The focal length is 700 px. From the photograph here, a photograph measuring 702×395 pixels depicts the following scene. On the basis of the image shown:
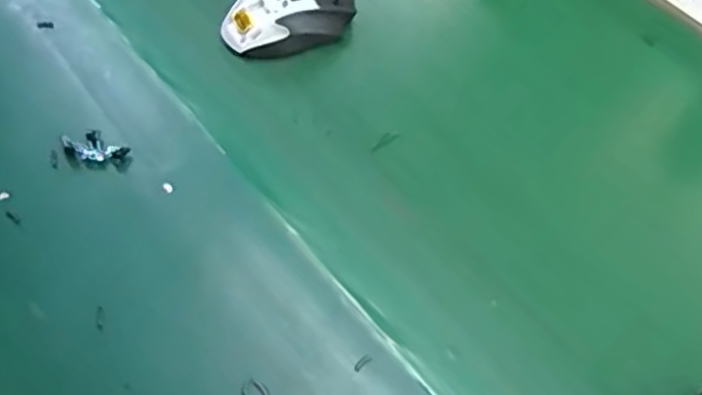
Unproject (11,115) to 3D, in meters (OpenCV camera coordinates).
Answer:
(-0.268, -0.064, 0.522)

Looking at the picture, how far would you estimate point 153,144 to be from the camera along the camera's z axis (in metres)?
0.523

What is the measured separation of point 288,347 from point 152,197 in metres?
0.151

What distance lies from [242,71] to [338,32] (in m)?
0.089

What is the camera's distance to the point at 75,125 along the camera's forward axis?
1.692 ft

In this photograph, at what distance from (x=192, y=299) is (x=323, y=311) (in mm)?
89

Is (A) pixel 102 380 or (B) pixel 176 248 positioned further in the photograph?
(B) pixel 176 248

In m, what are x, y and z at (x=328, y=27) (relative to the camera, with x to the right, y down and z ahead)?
(-0.020, -0.144, 0.582)

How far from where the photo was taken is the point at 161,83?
561mm

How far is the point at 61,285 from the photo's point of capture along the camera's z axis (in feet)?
1.531

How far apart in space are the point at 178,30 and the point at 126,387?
0.335 meters

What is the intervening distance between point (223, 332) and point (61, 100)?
23.0cm

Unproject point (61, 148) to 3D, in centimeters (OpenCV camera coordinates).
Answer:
(-22.0, -3.7, 50.8)

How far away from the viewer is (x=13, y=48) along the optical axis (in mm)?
550

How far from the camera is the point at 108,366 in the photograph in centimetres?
44.1

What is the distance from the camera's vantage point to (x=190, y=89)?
566mm

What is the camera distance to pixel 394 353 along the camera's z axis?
1.515 feet

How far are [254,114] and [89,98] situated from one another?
13.1 centimetres

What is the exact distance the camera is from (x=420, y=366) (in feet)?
1.528
